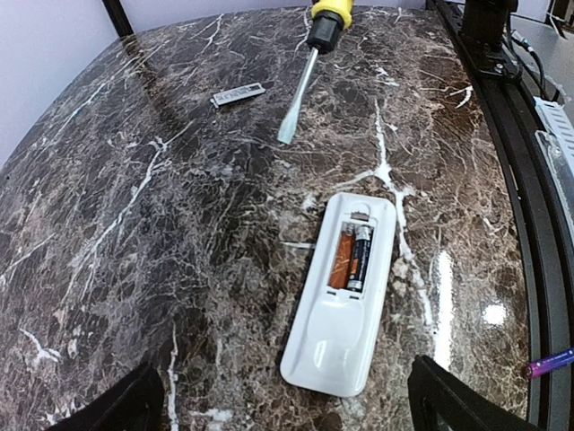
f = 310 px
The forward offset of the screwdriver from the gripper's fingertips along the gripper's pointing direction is 80 millimetres.
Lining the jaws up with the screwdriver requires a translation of 21 millimetres right and 120 millimetres up.
